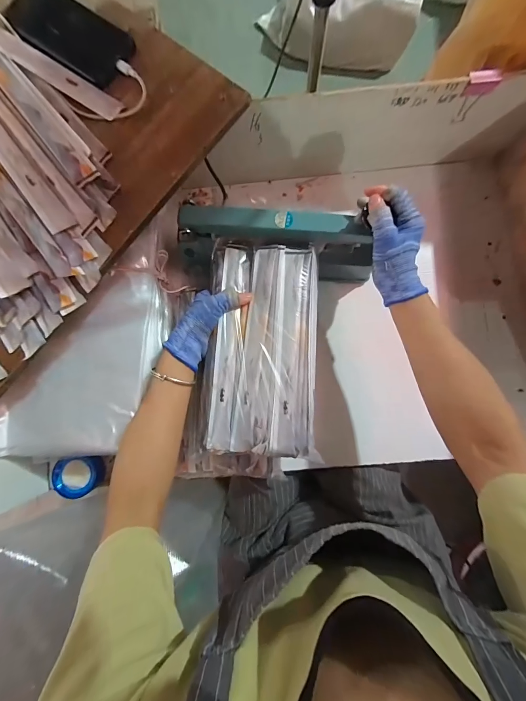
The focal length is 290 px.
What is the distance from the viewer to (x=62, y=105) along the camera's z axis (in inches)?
13.99

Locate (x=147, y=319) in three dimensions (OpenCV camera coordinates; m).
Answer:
(-0.157, -0.042, 0.395)

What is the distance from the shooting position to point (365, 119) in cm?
42.1

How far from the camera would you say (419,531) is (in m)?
0.450

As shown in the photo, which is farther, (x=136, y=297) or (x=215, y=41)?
(x=215, y=41)

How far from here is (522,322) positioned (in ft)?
1.623

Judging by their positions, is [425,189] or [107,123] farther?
[425,189]

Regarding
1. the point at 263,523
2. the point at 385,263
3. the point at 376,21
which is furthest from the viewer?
the point at 376,21

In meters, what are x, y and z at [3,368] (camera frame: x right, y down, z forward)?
(-0.298, 0.020, 0.331)

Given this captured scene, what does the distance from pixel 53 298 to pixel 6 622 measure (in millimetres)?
353

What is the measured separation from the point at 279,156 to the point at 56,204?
0.330 m

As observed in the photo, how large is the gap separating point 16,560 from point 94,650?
0.208 metres

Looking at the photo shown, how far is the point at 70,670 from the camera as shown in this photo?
0.182m

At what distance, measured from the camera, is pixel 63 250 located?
0.325 meters

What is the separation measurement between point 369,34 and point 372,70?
0.120 m

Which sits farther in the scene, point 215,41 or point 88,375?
point 215,41

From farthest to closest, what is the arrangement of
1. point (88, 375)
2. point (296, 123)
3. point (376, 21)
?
point (376, 21) > point (296, 123) > point (88, 375)

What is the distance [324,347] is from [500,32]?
596mm

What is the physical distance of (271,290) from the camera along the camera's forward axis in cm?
38.5

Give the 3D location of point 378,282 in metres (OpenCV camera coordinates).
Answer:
(0.146, -0.086, 0.365)

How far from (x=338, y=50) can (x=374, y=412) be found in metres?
1.397

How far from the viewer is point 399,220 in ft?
1.135

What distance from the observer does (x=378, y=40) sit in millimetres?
1025
